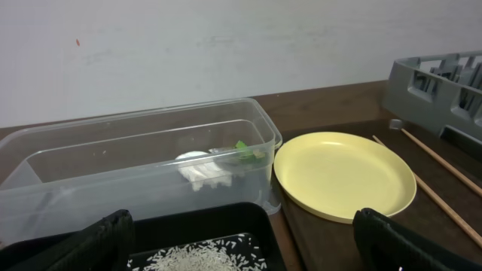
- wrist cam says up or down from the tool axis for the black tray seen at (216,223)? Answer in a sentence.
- Aiming the end effector at the black tray seen at (216,223) requires, in the camera image, a move down.
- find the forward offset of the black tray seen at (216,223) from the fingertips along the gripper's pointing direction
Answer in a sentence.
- Looking down the gripper's axis, the fingertips are behind the black tray seen at (216,223) by 12.7 centimeters.
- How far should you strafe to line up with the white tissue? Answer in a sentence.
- Relative to the jaws, the side-to-side position of the white tissue is 3.8 centimeters left.
